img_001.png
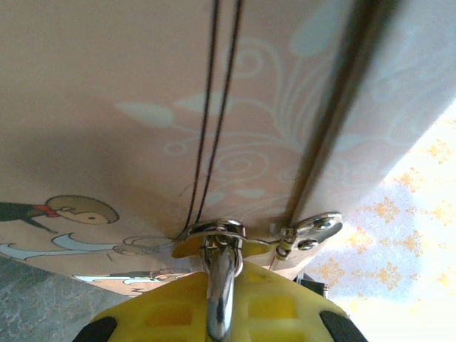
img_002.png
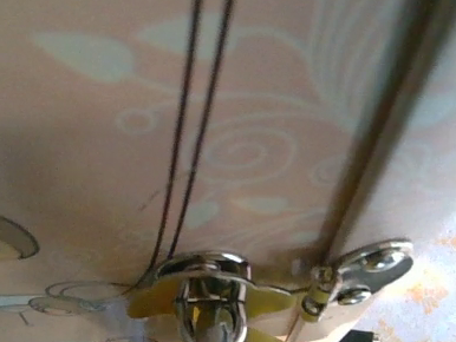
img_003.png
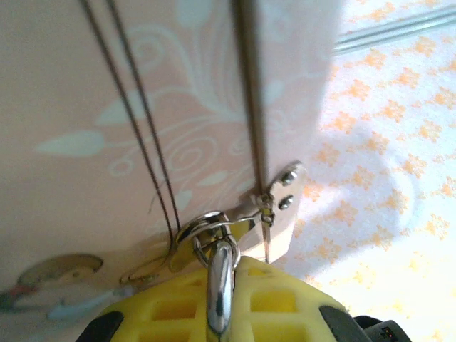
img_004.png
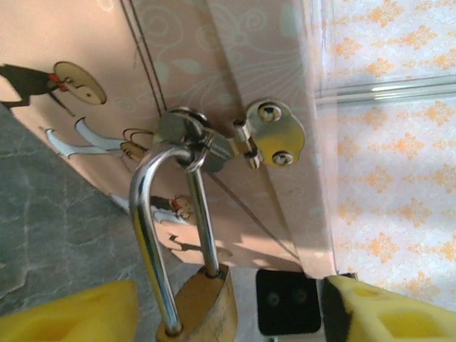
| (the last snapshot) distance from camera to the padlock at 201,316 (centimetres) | 8.8 |
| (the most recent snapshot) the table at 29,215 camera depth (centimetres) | 9.8 |
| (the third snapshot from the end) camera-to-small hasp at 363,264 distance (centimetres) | 6.6 |
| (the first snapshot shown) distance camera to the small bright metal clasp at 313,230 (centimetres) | 7.1 |
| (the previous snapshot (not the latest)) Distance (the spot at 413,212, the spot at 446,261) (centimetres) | 12.1 |
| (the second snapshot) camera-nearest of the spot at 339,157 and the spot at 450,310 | spot at 339,157 |
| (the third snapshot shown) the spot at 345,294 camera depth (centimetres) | 61.4 |
